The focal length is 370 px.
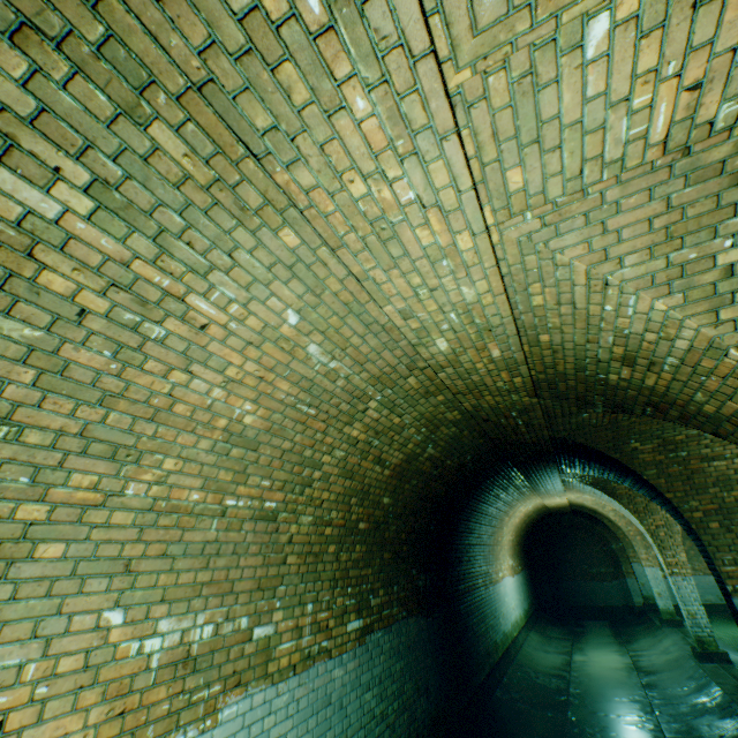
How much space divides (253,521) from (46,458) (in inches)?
65.9

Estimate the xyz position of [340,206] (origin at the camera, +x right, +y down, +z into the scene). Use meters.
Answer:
(-0.14, -0.81, 1.84)

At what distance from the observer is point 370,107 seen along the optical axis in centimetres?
145

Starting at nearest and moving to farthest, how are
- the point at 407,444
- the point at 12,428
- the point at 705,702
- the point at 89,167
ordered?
the point at 89,167 < the point at 12,428 < the point at 407,444 < the point at 705,702

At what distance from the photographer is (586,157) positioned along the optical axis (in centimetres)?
182

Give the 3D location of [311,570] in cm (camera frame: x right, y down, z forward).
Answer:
(-60, 213, 390)

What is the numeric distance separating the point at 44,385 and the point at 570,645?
17087mm

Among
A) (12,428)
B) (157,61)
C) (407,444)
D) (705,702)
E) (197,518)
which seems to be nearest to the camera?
(157,61)

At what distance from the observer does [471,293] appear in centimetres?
253

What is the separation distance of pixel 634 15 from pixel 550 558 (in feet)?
75.4

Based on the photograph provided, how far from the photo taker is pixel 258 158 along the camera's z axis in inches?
63.0

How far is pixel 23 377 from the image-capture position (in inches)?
69.6

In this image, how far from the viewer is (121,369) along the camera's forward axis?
2066mm

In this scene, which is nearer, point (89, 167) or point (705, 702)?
point (89, 167)

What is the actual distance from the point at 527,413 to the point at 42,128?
16.3ft

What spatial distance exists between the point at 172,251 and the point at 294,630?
353 cm

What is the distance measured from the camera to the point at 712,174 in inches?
74.9

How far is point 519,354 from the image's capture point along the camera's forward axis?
3359 mm

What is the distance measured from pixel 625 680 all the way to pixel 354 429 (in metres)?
11.6

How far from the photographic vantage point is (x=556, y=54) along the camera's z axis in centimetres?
143

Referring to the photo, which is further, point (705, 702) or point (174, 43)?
point (705, 702)

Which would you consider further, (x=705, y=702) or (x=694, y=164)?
(x=705, y=702)

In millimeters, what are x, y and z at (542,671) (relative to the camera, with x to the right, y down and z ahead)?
(4769, 8318, 10141)
